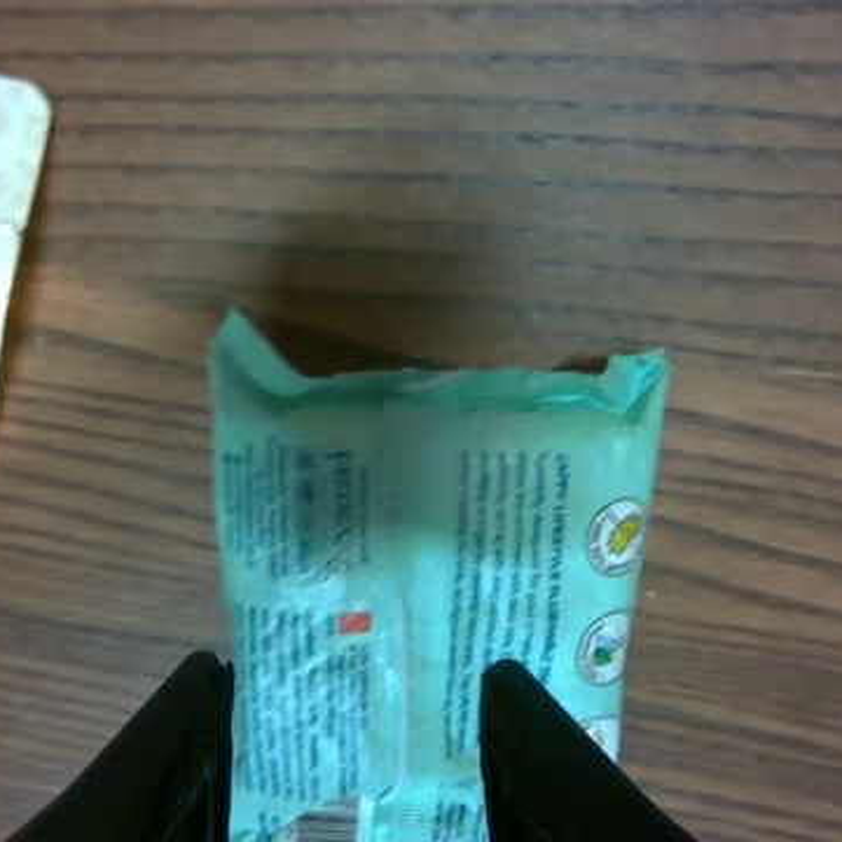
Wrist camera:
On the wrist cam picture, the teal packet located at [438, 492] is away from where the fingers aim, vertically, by eleven millimetres up.
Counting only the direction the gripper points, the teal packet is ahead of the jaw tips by thirty-one millimetres.
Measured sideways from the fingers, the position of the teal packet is ten millimetres to the right.
